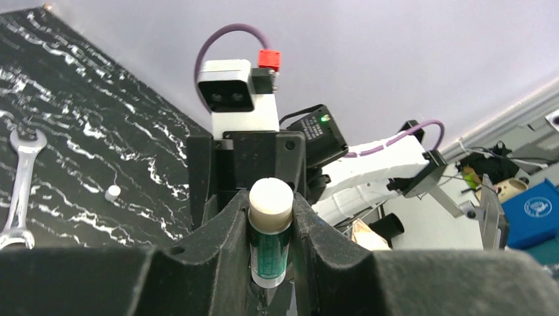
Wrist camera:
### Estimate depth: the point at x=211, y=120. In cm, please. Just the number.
82.2

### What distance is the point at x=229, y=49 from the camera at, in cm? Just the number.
70.5

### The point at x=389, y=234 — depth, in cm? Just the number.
283.6

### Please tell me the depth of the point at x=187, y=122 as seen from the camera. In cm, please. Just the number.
77.0

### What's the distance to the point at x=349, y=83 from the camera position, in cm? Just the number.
71.2

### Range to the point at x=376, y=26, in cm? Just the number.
62.2

